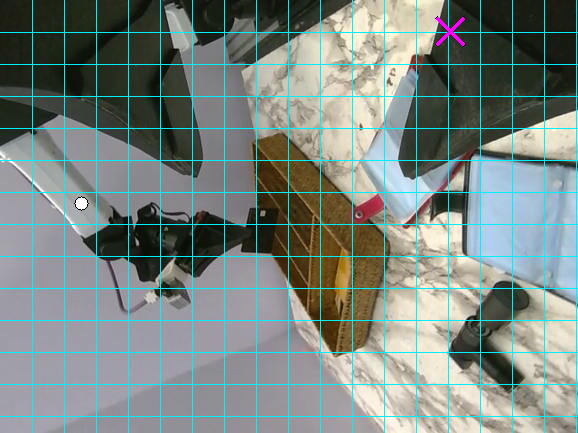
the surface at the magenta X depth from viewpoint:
108 millimetres.
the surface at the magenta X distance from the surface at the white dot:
564 millimetres.
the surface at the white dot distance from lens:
538 millimetres.
